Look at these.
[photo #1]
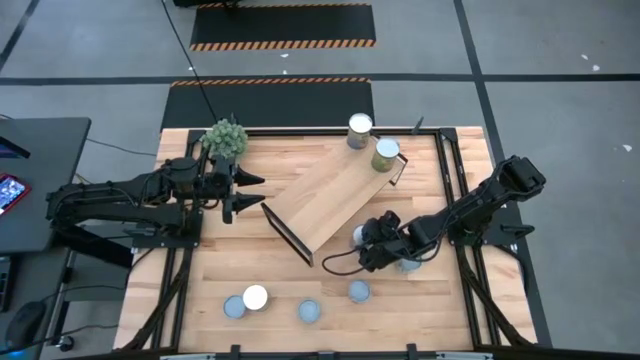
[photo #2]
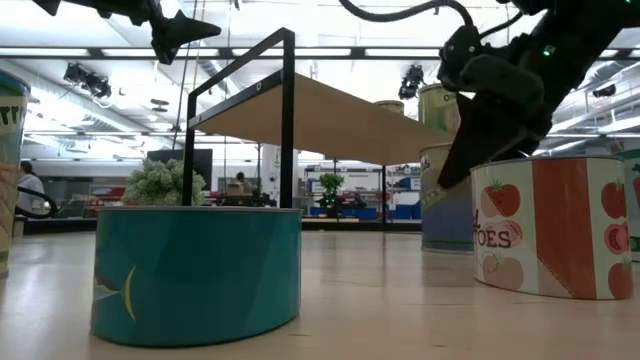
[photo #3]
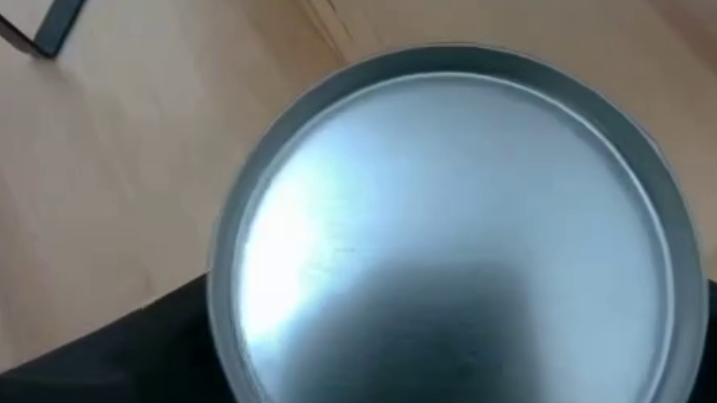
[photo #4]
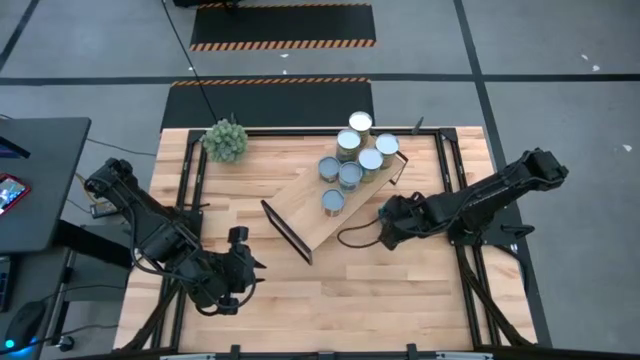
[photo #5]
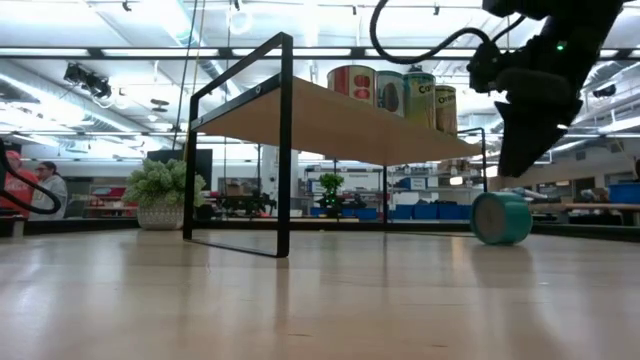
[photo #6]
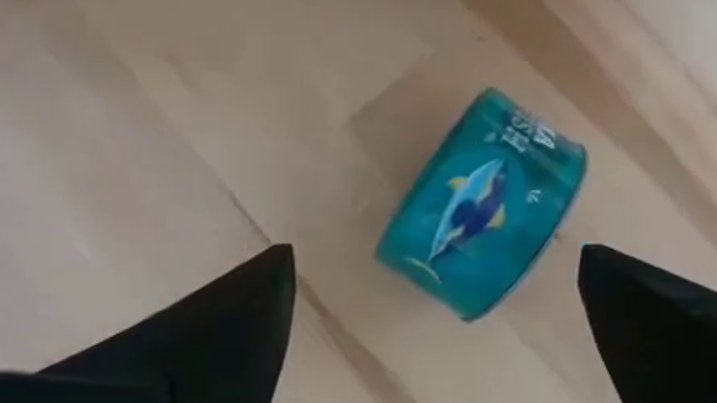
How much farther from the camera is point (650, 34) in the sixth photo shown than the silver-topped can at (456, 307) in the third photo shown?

11.8 cm.

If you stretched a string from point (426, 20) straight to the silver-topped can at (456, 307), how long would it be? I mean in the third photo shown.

14.4 cm.

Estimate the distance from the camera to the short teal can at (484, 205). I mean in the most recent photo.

13.0 cm.

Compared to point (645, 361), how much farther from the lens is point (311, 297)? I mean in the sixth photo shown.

10.4 cm.

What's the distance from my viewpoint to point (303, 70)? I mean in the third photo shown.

19.2 cm.

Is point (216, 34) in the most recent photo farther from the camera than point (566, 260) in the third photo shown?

Yes.

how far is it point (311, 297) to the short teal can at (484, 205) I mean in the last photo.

8.1 cm.

